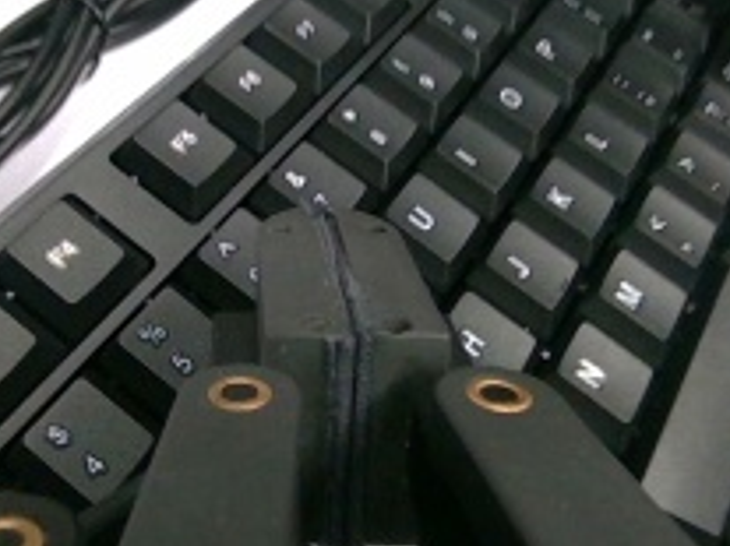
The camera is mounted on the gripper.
depth reading for the point at (530, 75): 0.164 meters
the point at (537, 209) compared to the point at (178, 540), nearer: the point at (178, 540)
the point at (297, 177) depth (from camera): 0.133 meters
lens-to-point at (213, 79) distance: 0.137 meters
Distance (the point at (537, 209), the point at (682, 473)): 0.050 meters
